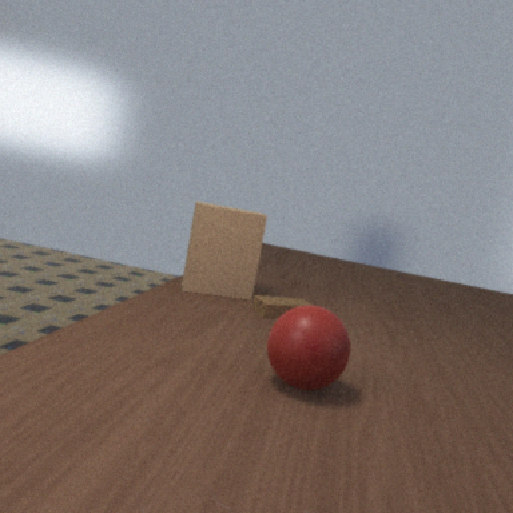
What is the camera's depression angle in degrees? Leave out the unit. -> 8
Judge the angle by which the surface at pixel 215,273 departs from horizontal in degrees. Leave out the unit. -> 90
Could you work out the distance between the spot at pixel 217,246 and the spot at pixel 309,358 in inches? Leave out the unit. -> 13.4
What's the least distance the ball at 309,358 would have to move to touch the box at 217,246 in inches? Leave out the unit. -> 10.5
